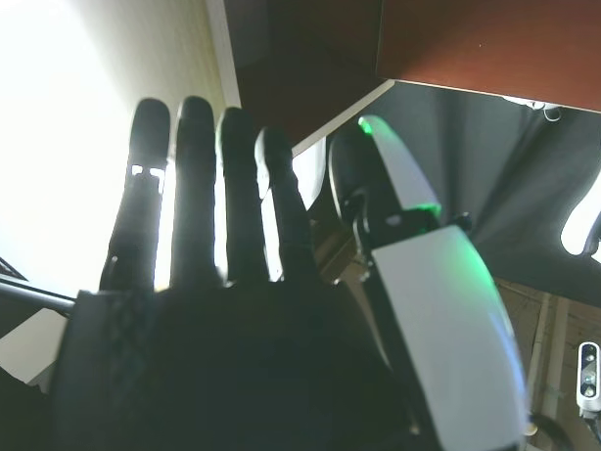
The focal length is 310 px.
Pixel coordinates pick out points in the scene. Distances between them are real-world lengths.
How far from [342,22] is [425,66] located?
0.099 m

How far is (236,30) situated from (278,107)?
0.113m

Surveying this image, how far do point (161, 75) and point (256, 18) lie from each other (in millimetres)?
207

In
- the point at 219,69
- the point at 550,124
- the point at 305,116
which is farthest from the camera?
the point at 550,124

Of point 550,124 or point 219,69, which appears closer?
point 219,69

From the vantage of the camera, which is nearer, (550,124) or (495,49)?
(495,49)

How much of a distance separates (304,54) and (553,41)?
0.230 metres

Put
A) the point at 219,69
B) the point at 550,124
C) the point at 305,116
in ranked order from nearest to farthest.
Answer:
the point at 219,69 → the point at 305,116 → the point at 550,124

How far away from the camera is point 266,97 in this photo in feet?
0.938

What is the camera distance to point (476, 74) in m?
0.295

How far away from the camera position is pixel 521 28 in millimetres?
256

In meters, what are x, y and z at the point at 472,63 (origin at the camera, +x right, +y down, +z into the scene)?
(0.161, -0.152, 0.291)

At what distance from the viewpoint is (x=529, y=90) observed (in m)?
0.277

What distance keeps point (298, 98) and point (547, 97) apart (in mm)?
223

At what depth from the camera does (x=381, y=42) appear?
0.329m

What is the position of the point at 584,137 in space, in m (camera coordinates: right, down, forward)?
(0.608, -0.190, 0.641)

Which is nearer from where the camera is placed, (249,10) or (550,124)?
(249,10)

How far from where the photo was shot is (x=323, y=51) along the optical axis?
0.358 metres

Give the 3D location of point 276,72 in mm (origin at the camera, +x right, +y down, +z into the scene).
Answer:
(-24, -154, 321)

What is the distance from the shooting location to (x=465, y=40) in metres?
0.284

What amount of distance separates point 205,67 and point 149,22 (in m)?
0.035

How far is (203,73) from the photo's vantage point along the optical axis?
0.611ft

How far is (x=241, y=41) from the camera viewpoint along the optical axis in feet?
1.082
